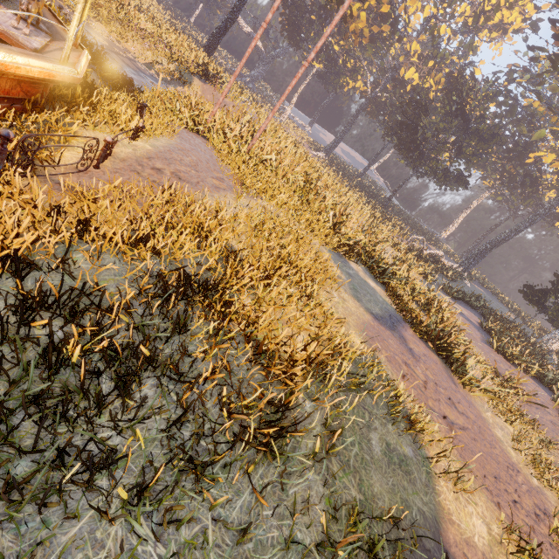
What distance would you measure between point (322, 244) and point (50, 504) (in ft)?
28.0

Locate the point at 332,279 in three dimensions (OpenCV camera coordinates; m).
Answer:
(1.38, -0.01, 7.28)

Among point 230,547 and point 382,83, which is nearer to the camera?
point 230,547

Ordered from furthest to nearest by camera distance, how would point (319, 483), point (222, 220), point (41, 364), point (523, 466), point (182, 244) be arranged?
point (523, 466), point (222, 220), point (182, 244), point (319, 483), point (41, 364)

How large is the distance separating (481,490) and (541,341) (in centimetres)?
2574

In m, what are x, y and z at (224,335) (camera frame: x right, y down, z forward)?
(-0.76, 0.78, 3.88)

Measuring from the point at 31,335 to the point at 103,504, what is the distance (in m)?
1.77

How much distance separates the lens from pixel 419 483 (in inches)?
155

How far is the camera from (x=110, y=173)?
6020 millimetres

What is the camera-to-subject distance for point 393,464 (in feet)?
12.6

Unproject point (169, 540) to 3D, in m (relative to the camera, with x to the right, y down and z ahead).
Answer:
(-0.85, 2.02, 2.16)

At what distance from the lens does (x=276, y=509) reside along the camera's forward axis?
261 centimetres

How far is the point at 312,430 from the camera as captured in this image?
11.3 ft

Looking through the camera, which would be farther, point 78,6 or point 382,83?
point 382,83

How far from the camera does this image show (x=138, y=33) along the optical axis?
19562 millimetres

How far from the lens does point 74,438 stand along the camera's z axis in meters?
2.39

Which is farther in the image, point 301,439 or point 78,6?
point 78,6

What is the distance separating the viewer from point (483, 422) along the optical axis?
7684 mm

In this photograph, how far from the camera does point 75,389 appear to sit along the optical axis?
2449mm

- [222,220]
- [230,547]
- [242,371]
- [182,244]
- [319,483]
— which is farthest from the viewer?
[222,220]

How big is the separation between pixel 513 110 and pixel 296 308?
174ft

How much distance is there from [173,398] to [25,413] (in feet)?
3.89

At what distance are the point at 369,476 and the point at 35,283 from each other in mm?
4650
